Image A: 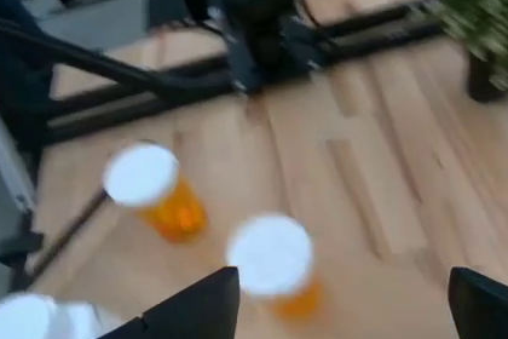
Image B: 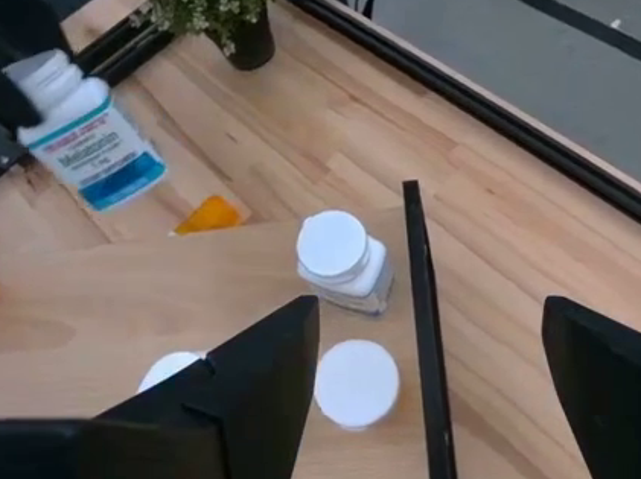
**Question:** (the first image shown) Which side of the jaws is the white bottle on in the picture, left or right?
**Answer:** left

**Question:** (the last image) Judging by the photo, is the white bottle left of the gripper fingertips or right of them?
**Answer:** left

